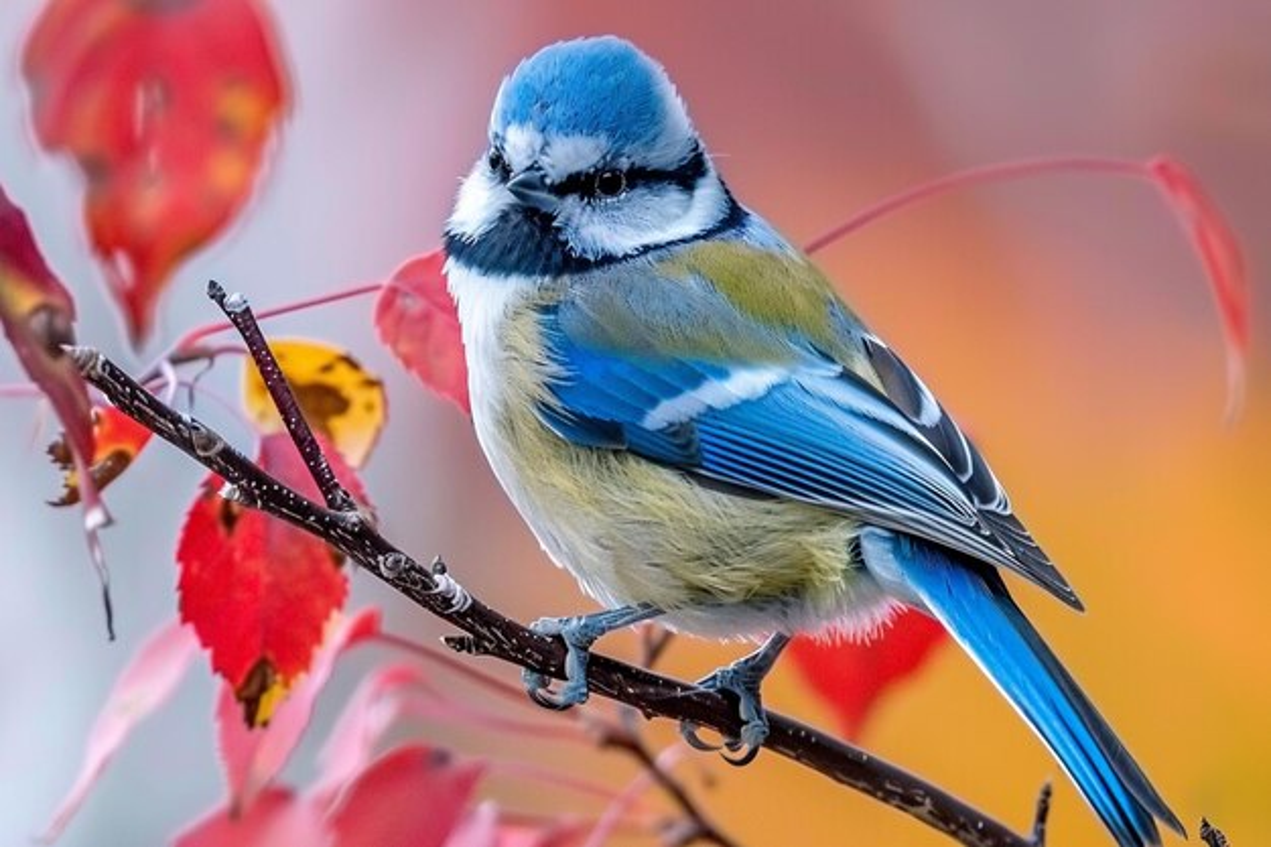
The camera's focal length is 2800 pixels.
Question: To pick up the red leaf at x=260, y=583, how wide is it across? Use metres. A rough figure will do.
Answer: Approx. 0.02 m

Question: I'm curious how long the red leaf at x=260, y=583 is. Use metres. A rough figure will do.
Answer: Approx. 0.03 m

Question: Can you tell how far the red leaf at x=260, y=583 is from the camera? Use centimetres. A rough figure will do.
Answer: Approx. 30 cm

